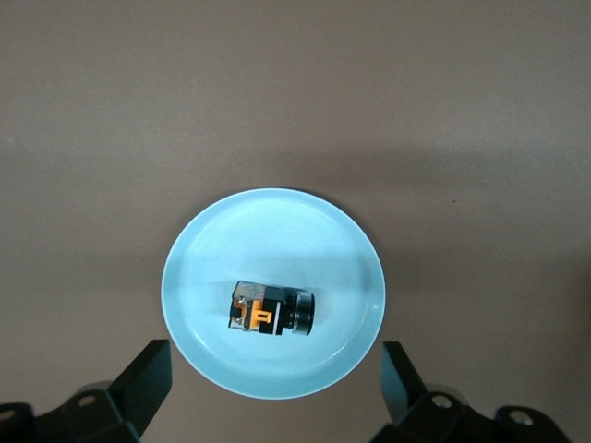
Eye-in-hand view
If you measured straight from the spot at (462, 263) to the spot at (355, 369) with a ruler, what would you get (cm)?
roughly 13.6 cm
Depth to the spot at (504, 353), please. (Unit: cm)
roughly 32.7 cm
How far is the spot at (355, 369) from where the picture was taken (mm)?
roughly 330 mm
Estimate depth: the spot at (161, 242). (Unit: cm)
roughly 30.6 cm
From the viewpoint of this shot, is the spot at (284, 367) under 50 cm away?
yes
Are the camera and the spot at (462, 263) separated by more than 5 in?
yes
